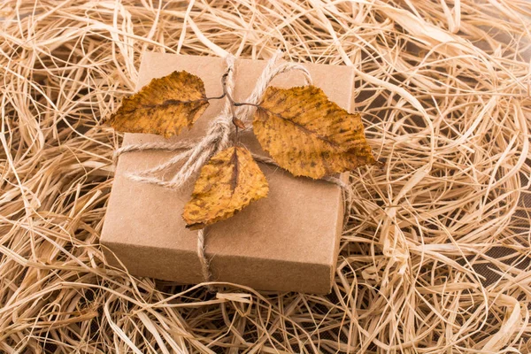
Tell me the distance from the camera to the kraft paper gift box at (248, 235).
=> Roughly 48.3 cm.
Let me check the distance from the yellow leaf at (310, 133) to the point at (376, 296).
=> roughly 10.4 cm
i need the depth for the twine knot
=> Roughly 48.8 cm from the viewpoint.
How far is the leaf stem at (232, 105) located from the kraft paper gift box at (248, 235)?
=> approx 6.4 cm
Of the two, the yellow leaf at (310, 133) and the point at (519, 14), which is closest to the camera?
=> The yellow leaf at (310, 133) is the nearer one.
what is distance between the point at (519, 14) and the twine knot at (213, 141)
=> Roughly 22.8 cm in a straight line.
